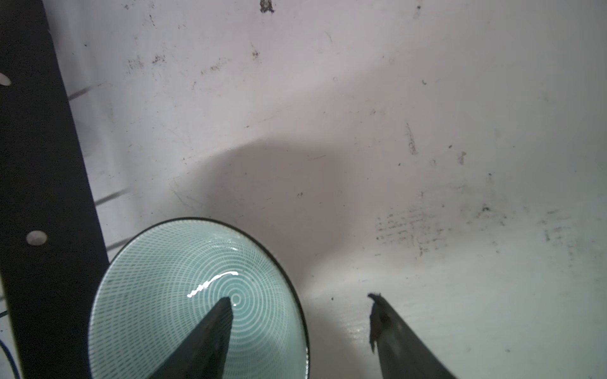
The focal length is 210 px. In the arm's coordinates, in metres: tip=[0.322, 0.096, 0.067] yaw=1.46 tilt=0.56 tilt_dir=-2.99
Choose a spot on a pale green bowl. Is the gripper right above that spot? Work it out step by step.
Pale green bowl: pixel (171, 295)
Going straight down, the gripper lands at: (313, 268)
Error right in the picture ≈ -0.085 m
Error up in the picture ≈ -0.010 m
Picture right, in the arm's axes = (cos(yaw), sin(yaw)) = (cos(1.46), sin(1.46)) = (0.111, 0.994)
Picture up, in the arm's axes = (-sin(yaw), cos(yaw)) = (-0.994, 0.111)
Move = error right × picture right + error up × picture up = -0.085 × (0.111, 0.994) + (-0.010) × (-0.994, 0.111) = (0.001, -0.086) m
New position = tip + move = (0.322, 0.096) + (0.001, -0.086) = (0.323, 0.010) m
Distance to move = √(0.001² + (-0.086)²) = 0.086 m
Lined up (within 0.02 m)? 0.086 ≥ 0.02, so no
